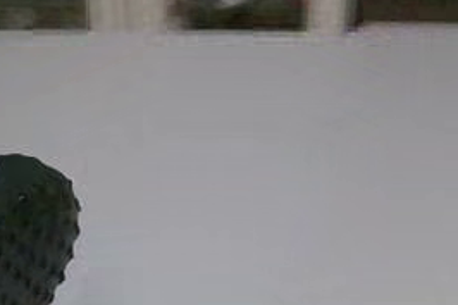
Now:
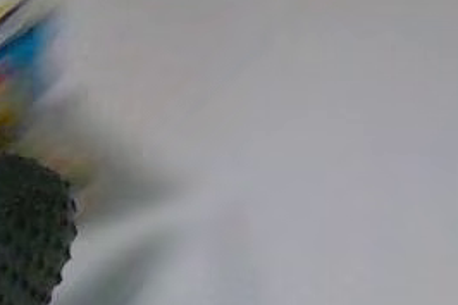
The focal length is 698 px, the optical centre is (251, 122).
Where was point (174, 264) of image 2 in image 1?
out of view
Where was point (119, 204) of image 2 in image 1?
out of view
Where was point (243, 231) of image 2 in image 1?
hidden
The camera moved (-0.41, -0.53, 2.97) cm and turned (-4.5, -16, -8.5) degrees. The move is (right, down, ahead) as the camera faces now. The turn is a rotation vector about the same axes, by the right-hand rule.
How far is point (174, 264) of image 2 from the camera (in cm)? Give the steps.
Same point in image 1: out of view, so can't triangulate
Depth ~ 27.4 cm
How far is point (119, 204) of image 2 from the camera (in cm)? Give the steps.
Same point in image 1: out of view, so can't triangulate
Depth ~ 30.7 cm
